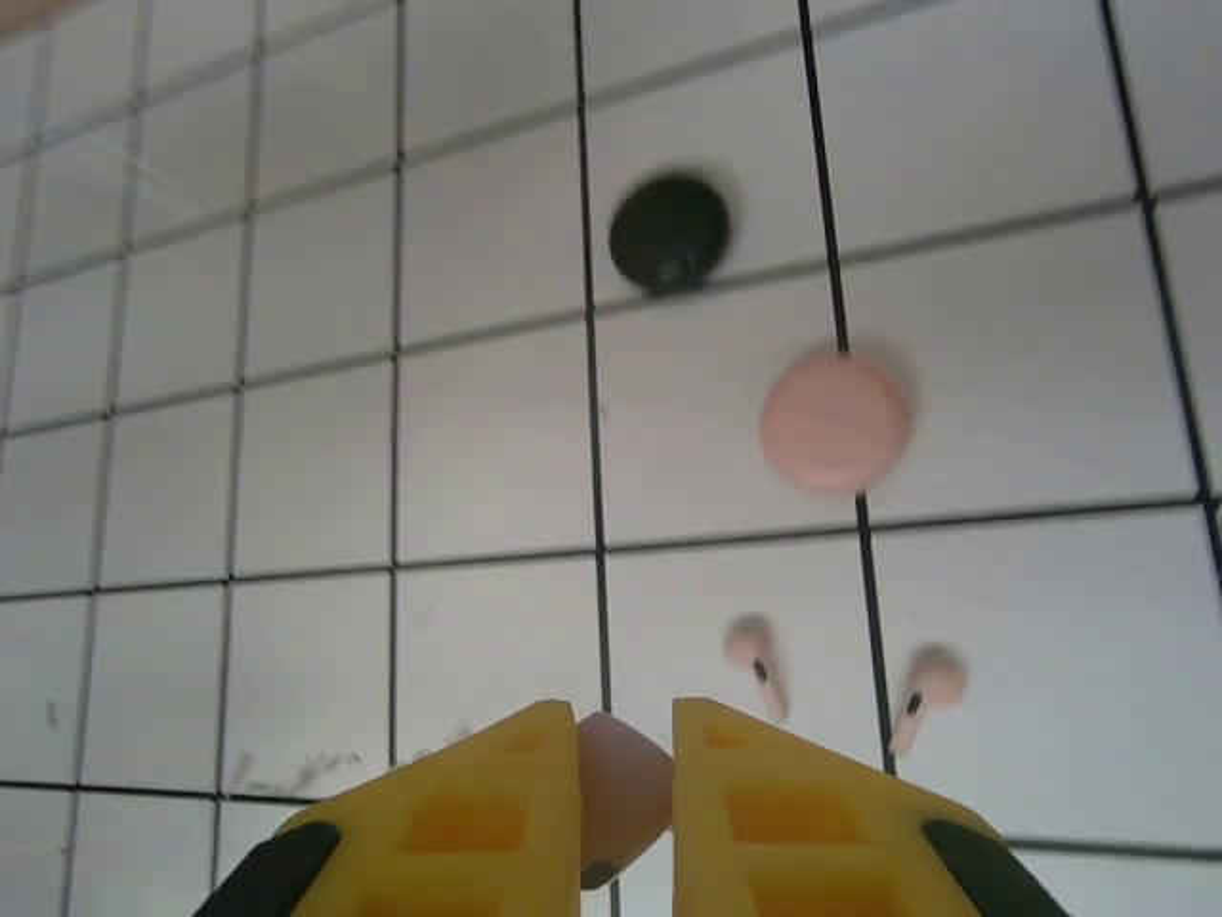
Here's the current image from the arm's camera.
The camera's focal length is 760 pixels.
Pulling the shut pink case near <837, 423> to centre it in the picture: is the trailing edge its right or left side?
right
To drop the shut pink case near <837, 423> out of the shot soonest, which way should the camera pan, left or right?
left
